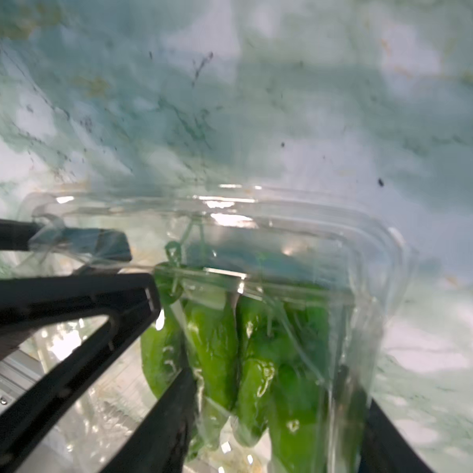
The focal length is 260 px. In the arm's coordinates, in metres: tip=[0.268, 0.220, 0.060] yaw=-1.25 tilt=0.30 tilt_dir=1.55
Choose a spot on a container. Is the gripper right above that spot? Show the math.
Container: pixel (280, 273)
Spot straight below the gripper: (283, 302)
Offset right in the picture ≈ -0.001 m
Offset up in the picture ≈ 0.018 m
Picture right, in the arm's axes = (cos(yaw), sin(yaw)) = (cos(-1.25), sin(-1.25)) = (0.315, -0.949)
Picture up, in the arm's axes = (-sin(yaw), cos(yaw)) = (0.949, 0.315)
Move = offset right × picture right + offset up × picture up = -0.001 × (0.315, -0.949) + 0.018 × (0.949, 0.315) = (0.017, 0.007) m
New position = tip + move = (0.268, 0.220) + (0.017, 0.007) = (0.285, 0.227) m
Distance to move = √(0.017² + 0.007²) = 0.018 m
Lined up (within 0.02 m)? 0.018 < 0.02, so yes
